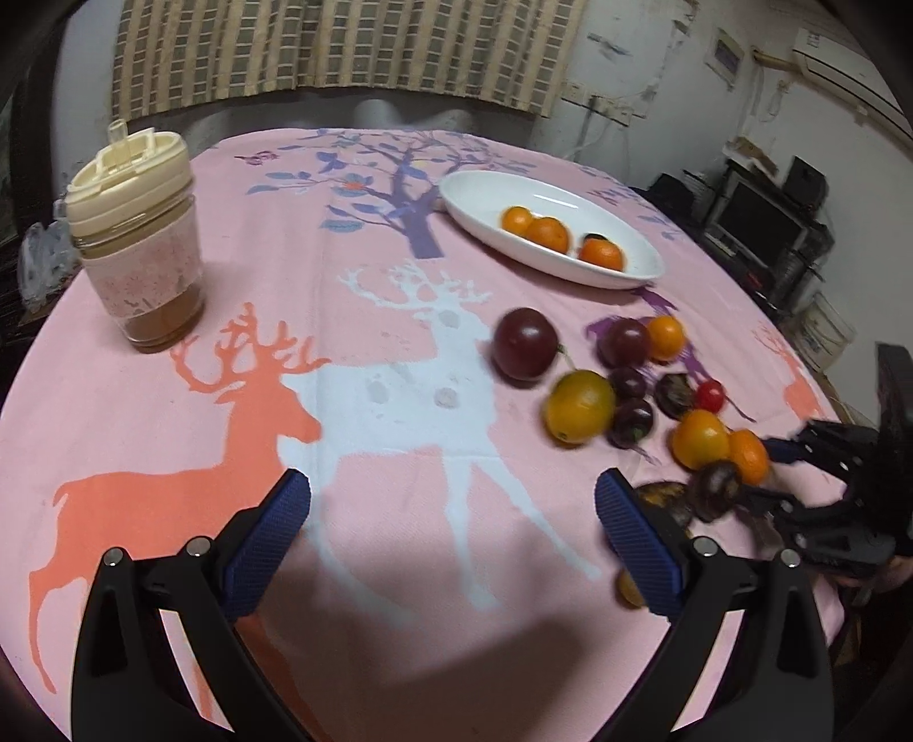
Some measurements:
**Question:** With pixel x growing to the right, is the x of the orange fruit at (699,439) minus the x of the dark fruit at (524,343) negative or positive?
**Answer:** positive

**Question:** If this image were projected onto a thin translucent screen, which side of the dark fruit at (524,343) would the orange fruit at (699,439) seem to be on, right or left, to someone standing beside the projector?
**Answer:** right

